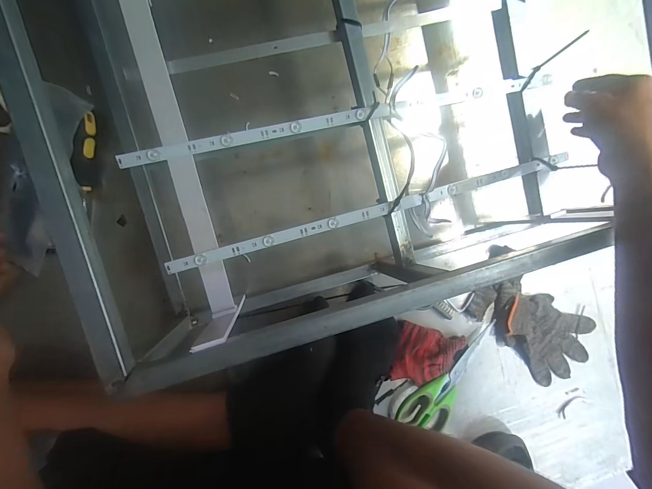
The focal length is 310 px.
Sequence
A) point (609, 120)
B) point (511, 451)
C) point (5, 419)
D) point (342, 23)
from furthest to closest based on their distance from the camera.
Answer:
1. point (511, 451)
2. point (342, 23)
3. point (609, 120)
4. point (5, 419)

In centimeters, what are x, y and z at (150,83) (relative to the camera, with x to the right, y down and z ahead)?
(-18.3, -16.7, 32.6)

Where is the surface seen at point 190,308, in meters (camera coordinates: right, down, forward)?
(-0.187, 0.089, 0.435)

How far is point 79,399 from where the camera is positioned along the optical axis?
348 millimetres

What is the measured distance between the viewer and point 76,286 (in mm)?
236

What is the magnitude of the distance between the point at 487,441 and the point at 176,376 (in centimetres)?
54.2

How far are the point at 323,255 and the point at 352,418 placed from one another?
0.23 metres

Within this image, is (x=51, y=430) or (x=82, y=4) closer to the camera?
(x=51, y=430)

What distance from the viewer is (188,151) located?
1.107ft

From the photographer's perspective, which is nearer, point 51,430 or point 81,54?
point 51,430

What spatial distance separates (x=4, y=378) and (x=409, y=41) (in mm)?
597

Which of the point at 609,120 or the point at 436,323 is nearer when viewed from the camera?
the point at 609,120

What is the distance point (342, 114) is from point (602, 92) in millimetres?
267

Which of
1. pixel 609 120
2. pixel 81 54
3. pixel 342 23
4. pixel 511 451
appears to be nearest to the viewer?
pixel 609 120

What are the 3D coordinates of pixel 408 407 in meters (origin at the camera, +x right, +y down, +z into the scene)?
(0.131, 0.260, 0.501)

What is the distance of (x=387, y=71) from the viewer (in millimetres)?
402

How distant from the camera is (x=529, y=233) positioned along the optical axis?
0.51 m

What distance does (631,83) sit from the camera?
30.6 centimetres

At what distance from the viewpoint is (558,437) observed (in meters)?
0.56

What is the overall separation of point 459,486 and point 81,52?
1.939 ft

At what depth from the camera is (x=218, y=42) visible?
432 mm

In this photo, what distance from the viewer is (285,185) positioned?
46.6 cm

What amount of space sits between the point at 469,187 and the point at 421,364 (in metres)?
0.28
